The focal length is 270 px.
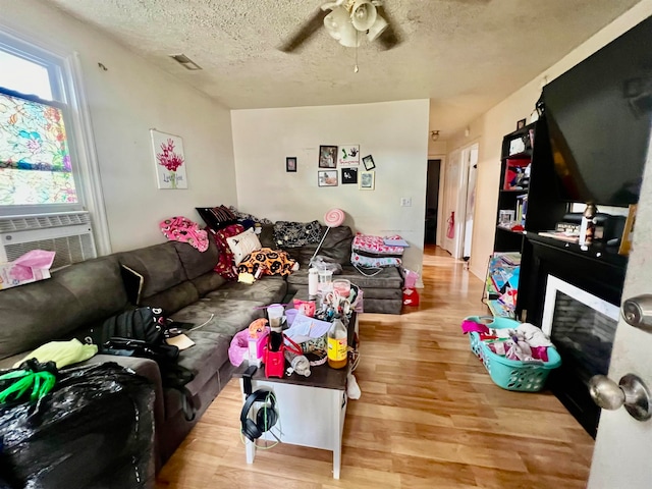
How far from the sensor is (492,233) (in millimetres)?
3580

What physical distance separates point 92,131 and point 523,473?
3.23m

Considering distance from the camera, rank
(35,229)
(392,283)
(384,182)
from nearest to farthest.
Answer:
(35,229)
(392,283)
(384,182)

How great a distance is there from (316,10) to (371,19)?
45 centimetres

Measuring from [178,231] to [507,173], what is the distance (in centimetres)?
334

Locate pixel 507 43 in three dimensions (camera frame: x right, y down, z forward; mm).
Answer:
(1379, -1526, 2080)

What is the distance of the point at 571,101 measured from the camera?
1.72 m

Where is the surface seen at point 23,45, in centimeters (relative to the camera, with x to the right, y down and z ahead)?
(-174, -115, 158)

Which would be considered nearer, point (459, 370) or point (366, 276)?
point (459, 370)

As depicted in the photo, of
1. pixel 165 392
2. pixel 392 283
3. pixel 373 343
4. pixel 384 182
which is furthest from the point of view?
pixel 384 182

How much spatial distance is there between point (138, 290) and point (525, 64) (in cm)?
361

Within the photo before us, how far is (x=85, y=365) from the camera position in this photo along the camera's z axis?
3.73 ft

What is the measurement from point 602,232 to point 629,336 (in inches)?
64.2

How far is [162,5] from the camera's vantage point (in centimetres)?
166

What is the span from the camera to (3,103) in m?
1.52

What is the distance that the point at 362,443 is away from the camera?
142 centimetres

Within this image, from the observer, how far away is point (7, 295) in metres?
1.28

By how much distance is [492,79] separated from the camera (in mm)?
2742

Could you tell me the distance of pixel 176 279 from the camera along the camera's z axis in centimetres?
221

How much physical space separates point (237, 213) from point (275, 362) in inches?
109

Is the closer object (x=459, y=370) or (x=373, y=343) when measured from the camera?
(x=459, y=370)

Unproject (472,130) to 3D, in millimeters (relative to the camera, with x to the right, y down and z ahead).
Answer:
(2363, -1836, 4434)

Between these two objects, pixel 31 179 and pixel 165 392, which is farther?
pixel 31 179
